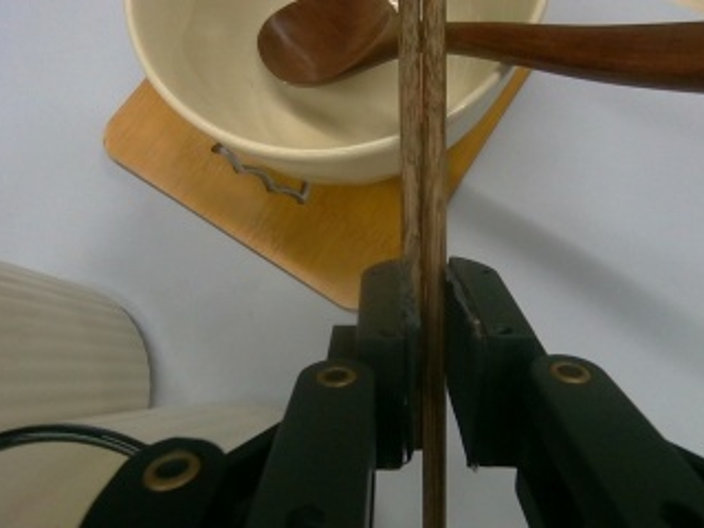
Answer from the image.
Which is the far one, the spot at pixel (62, 478) or the spot at pixel (122, 232)? Use a full sentence. Of the spot at pixel (62, 478) and the spot at pixel (122, 232), the one sitting further away is the spot at pixel (122, 232).
Which is the far one, the spot at pixel (53, 346) or the brown wooden spoon located at (577, 42)? Use a full sentence. Of the spot at pixel (53, 346) and the brown wooden spoon located at (577, 42), the one sitting further away is the spot at pixel (53, 346).
Which is the far one, the spot at pixel (434, 500) or the spot at pixel (278, 262)? Use a full sentence. Of the spot at pixel (434, 500) and the spot at pixel (278, 262), the one sitting further away is the spot at pixel (278, 262).
